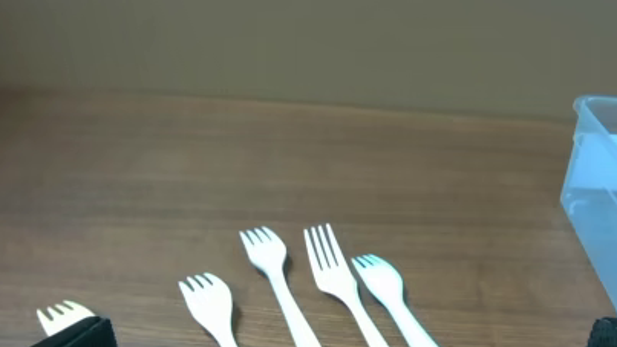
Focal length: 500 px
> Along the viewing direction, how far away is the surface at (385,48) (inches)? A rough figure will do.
23
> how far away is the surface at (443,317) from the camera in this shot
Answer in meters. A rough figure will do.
0.32
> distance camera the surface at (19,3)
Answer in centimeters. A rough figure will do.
62
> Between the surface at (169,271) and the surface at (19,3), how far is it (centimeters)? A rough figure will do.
45
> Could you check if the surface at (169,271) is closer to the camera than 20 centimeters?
no
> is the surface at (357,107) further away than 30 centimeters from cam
yes
